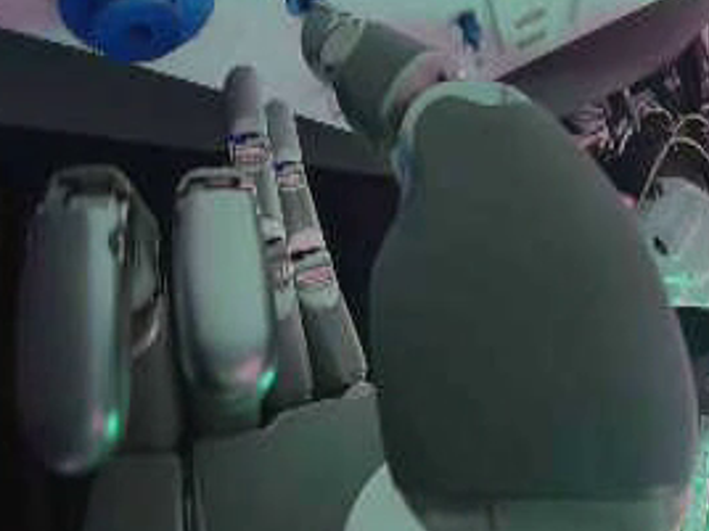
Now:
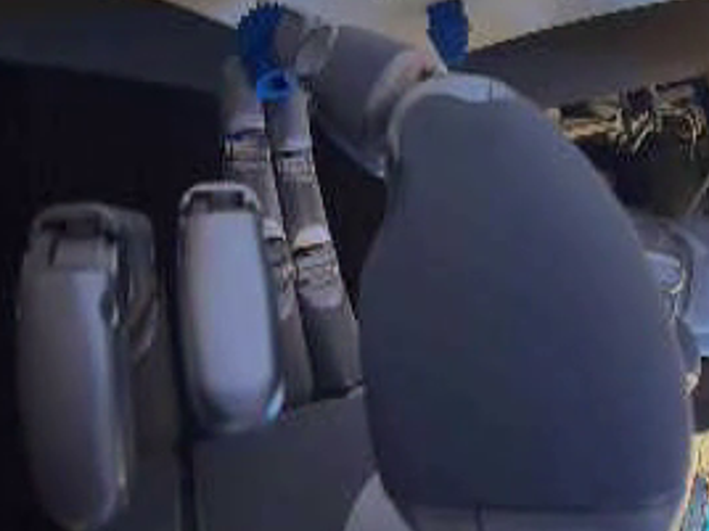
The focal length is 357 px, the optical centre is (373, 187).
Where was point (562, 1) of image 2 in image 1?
[493, 66]
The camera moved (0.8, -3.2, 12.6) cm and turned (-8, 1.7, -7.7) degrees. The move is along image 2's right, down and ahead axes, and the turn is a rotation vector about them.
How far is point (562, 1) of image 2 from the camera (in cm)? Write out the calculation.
Same point in image 1: (493, 66)
Lens distortion: too large to triangulate
Depth ≈ 17.6 cm
